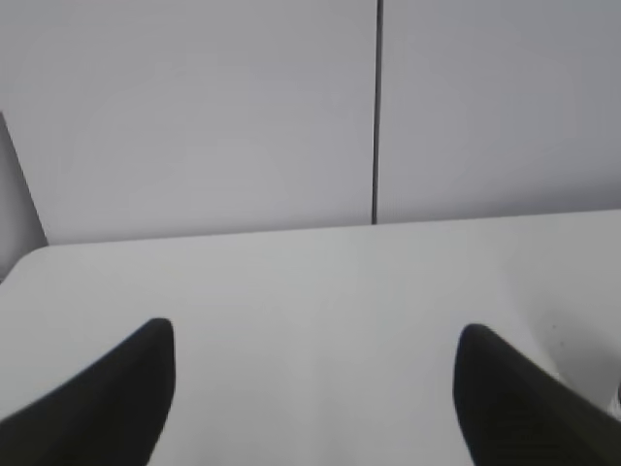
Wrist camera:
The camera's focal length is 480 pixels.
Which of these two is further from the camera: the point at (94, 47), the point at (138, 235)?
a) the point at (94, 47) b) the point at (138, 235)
b)
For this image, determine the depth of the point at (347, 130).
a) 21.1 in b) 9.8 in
a)
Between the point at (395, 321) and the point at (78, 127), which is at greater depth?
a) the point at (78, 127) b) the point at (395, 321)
a)
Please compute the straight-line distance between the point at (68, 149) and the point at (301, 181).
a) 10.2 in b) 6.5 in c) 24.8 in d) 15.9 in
a)
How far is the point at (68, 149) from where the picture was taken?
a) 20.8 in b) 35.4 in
a)
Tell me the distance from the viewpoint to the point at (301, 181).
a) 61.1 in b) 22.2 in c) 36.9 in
b)
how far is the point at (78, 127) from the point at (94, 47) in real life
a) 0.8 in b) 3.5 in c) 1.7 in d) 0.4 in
b)
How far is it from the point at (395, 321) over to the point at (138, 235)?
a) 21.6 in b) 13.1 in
b)
